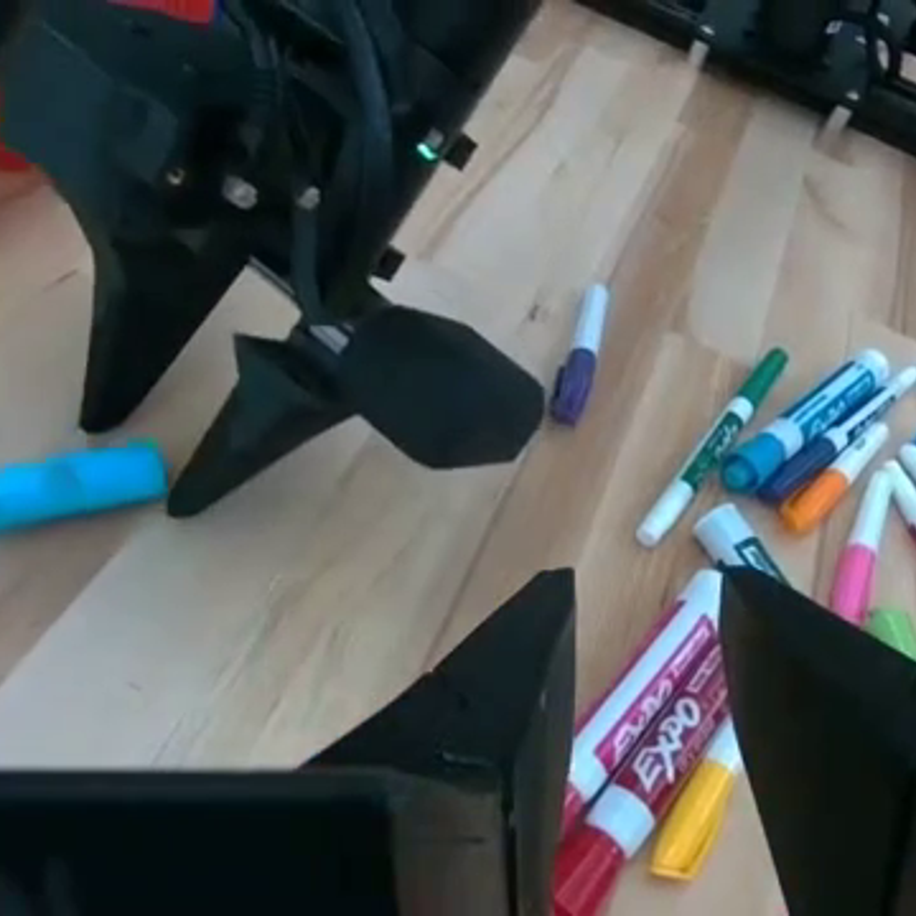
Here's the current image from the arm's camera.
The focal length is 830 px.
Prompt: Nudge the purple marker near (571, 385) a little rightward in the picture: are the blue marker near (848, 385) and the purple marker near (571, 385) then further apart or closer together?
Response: closer together

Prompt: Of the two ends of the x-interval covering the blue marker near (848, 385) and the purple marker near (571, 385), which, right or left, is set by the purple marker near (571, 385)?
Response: left

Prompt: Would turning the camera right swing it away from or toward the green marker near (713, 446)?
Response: toward

